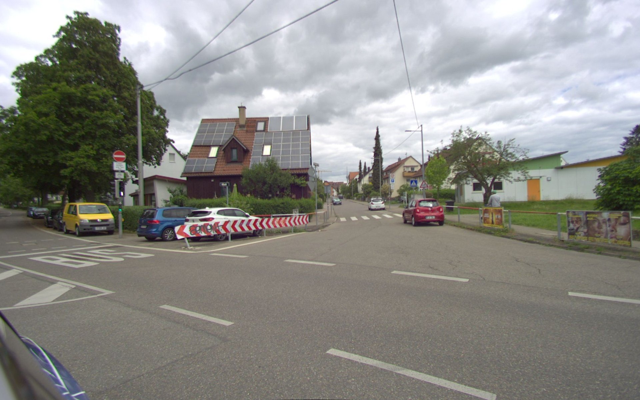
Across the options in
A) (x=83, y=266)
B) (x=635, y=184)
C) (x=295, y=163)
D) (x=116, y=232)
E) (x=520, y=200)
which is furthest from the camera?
(x=520, y=200)

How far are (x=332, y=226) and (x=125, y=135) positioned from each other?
70.4ft

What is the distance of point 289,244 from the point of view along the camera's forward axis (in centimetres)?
1263

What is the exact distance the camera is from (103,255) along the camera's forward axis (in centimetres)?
1157

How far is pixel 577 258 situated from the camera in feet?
26.8

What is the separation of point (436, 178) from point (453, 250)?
3895 cm

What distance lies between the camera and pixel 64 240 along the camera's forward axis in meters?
18.1

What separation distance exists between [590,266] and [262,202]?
18330 mm

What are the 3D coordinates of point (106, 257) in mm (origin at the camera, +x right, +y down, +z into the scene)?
(-6996, 1900, 11140)

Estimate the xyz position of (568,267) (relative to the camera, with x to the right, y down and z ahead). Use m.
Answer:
(5.43, 1.43, 7.12)

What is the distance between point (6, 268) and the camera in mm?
9503

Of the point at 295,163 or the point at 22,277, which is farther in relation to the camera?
the point at 295,163

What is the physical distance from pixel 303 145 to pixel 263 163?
3929mm

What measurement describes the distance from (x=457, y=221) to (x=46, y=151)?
3041 cm

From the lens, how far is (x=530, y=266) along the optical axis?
720 cm

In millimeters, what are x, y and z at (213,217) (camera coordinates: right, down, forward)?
(-4542, 790, 14883)

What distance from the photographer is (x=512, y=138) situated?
1104 inches

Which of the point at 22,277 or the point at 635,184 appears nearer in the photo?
the point at 22,277

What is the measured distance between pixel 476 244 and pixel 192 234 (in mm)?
10080

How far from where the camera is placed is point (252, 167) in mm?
23119

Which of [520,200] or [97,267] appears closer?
[97,267]

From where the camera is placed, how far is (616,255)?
27.6 feet

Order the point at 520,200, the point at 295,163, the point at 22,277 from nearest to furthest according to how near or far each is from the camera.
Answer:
the point at 22,277 < the point at 295,163 < the point at 520,200
